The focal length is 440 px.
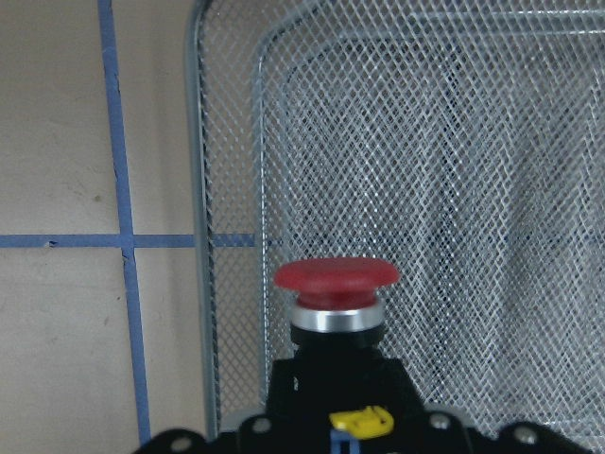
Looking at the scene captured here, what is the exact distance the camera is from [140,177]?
1.043ft

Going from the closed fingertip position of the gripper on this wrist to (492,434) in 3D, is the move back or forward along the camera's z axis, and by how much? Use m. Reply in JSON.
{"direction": "back", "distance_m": 0.053}

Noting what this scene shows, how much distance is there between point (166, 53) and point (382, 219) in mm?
185

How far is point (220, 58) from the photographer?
29.9 centimetres

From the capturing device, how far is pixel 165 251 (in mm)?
329

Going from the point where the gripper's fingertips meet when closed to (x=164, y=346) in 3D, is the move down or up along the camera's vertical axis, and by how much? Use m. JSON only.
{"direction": "down", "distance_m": 0.036}

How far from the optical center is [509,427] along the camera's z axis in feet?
0.352

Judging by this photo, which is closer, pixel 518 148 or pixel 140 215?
pixel 518 148

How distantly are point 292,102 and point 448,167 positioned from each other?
0.110m

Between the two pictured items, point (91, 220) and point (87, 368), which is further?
point (87, 368)

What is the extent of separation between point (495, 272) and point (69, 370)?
0.332m

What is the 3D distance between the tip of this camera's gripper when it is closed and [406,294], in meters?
0.146

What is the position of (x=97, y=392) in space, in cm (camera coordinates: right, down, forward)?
(-16.7, 13.4, 35.5)

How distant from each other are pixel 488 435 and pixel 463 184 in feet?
0.665

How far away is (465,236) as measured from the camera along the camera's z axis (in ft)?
0.950

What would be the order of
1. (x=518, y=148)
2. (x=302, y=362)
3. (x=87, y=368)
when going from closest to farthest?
1. (x=302, y=362)
2. (x=518, y=148)
3. (x=87, y=368)

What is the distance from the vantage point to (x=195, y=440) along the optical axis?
0.106 meters

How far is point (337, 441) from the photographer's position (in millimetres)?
130

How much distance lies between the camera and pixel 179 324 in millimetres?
342

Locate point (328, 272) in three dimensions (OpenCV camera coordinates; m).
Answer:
(0.009, 0.017, 0.161)

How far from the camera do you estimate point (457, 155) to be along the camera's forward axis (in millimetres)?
281

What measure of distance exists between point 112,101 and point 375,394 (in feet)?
0.879

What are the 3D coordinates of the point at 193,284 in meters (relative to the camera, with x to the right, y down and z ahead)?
(-0.085, 0.044, 0.335)

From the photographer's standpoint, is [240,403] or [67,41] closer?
[67,41]

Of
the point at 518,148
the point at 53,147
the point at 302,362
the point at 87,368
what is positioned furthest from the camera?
the point at 87,368

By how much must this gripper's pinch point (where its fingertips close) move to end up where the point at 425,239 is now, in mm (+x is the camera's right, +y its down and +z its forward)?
(68, -49, 131)

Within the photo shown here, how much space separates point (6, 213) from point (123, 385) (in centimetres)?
16.0
